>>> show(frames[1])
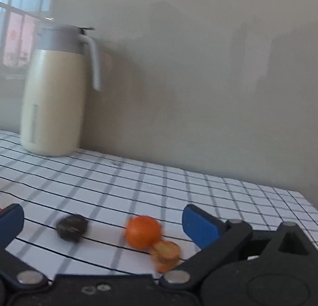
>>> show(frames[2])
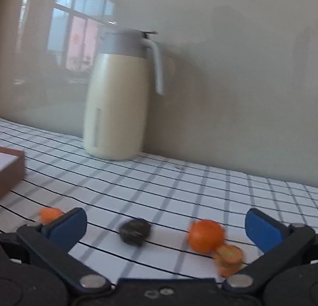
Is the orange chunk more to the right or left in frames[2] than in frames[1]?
right

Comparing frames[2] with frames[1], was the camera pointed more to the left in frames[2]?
yes

